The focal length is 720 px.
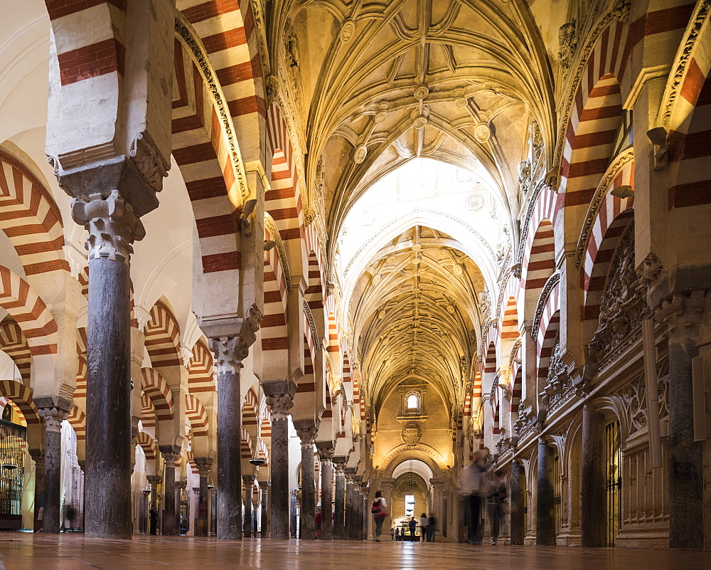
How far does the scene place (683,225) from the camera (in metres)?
6.52

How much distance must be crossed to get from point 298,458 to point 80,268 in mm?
21430

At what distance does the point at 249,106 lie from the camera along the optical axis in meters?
8.26

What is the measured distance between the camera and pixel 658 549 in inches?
285

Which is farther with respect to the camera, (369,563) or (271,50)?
(271,50)

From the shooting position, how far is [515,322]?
56.3ft

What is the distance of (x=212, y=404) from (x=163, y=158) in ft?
41.4

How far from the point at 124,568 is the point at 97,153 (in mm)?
3670

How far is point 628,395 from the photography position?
28.3ft

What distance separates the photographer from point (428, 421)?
36906mm

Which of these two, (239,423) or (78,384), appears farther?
(78,384)

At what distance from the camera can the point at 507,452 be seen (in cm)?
1723

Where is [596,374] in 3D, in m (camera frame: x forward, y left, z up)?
(9.66, -3.24, -1.20)

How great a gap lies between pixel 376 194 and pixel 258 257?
12.2 meters

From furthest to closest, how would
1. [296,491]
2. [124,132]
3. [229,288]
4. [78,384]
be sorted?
[296,491], [78,384], [229,288], [124,132]

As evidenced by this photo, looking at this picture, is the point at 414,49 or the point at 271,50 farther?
the point at 414,49

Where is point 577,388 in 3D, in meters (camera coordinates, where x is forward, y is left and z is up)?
(10.04, -3.10, -1.45)

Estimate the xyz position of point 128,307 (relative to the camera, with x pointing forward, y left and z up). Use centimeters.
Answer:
(505, 159, -16)

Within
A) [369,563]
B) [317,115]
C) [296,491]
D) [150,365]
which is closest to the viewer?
[369,563]

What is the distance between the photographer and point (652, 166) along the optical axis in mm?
6738

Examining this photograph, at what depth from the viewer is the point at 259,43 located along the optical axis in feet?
27.7

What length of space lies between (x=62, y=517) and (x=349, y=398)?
955 cm

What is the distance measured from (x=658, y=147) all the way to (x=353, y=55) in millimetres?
6876
